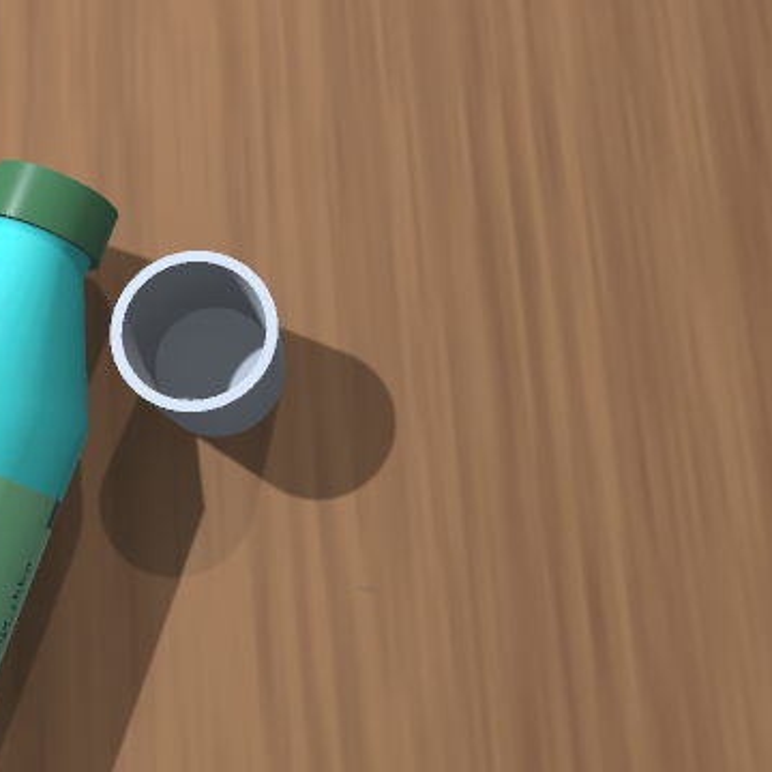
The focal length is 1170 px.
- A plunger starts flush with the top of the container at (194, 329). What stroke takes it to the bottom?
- 3 centimetres.
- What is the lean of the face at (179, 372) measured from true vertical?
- 90°.
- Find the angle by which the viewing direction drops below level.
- 76°.
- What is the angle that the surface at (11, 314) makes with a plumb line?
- 56°.
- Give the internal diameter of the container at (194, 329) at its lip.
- 3 centimetres.
